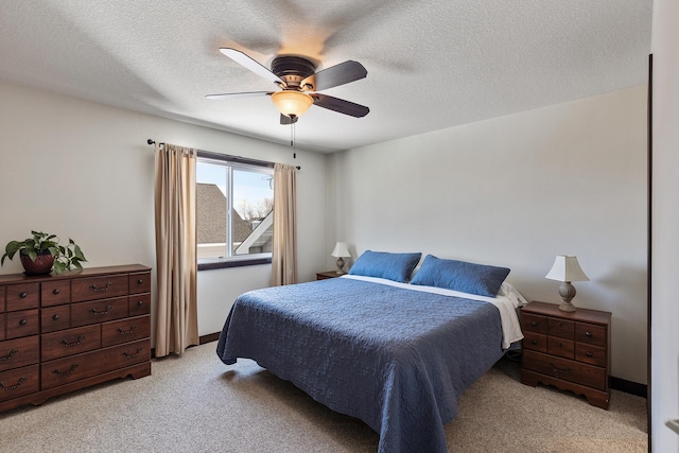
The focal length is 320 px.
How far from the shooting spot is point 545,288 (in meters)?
3.04

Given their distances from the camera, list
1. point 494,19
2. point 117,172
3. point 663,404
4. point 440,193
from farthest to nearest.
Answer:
point 440,193 → point 117,172 → point 494,19 → point 663,404

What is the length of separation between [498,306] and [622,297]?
1009 millimetres

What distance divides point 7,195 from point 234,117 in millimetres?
2001

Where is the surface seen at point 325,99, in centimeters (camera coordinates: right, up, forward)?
(-10, 91, 226)

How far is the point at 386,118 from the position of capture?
339cm

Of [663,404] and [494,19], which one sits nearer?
[663,404]

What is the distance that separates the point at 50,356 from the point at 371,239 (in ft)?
11.6

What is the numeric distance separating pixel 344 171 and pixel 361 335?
3.33 m

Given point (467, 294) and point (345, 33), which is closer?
point (345, 33)

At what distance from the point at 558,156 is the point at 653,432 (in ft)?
7.50

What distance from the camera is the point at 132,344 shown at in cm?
283

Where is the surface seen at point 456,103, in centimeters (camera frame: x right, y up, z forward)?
(110, 116, 298)

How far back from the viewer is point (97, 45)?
6.63 ft

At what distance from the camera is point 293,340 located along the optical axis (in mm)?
2387

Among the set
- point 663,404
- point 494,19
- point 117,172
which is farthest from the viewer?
point 117,172

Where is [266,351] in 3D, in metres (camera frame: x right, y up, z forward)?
(-0.60, -1.04, 2.62)

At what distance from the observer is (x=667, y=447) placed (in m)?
0.79

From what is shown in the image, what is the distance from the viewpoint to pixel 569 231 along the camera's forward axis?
291 centimetres

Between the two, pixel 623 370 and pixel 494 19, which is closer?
pixel 494 19

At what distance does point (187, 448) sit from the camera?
6.48ft

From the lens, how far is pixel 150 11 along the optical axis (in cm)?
171

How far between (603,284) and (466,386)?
5.38 feet
